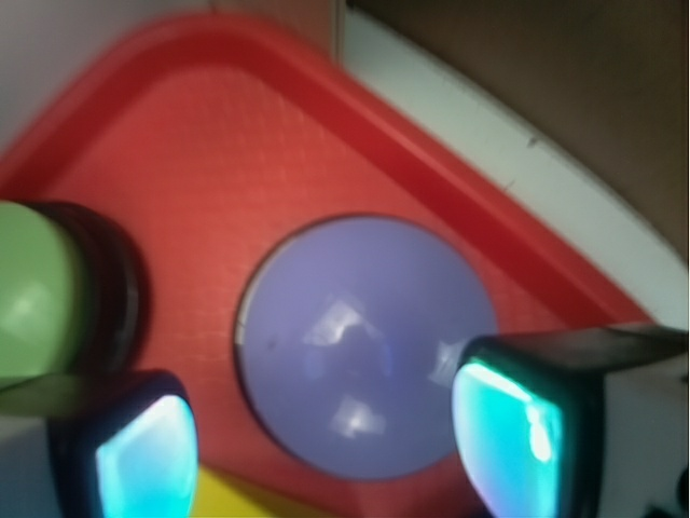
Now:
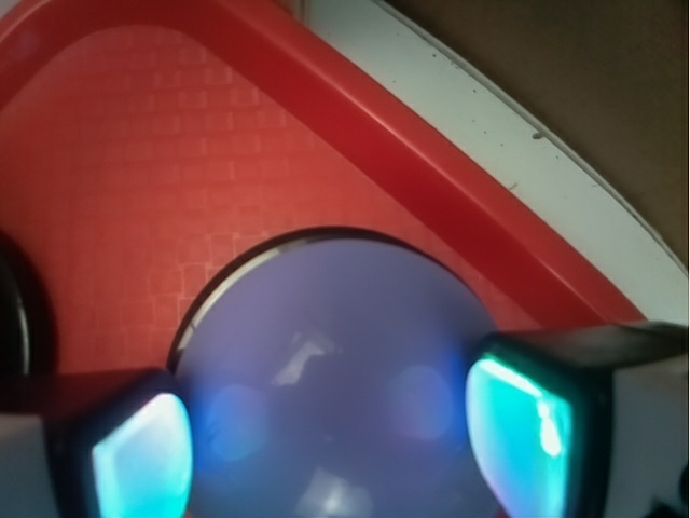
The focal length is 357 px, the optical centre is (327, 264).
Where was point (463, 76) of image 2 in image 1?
[467, 94]
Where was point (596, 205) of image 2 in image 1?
[587, 197]
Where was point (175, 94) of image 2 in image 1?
[241, 118]
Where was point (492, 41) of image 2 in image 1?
[489, 66]
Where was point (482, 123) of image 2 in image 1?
[483, 132]
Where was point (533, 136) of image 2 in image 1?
[529, 141]
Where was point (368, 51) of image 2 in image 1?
[389, 79]
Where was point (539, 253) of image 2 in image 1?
[524, 231]
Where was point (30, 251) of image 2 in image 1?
[133, 234]
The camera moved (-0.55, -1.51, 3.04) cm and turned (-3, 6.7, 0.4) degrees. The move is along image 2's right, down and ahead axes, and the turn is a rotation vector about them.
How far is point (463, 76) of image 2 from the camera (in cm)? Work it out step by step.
Match in image 1: (467, 94)
Lens distortion: small
Without the rotation = (467, 94) rotated by (3, -6.7, -0.4) degrees = (422, 77)
Shift in x = 422 − 463 = -41 px
Pixels from centre = 422 − 327 = 95 px
Depth = (focal length × move right − pixels from centre × move ahead) / shift = (357 × (-0.55) − 95 × 3.04) / (-41) = (-196.35 − 288.8) / (-41) = -485.15 / (-41) = 11.8 cm
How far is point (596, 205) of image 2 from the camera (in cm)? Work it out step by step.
Match in image 1: (587, 197)
Lens distortion: too large to triangulate
Estimated depth ≈ 12.1 cm
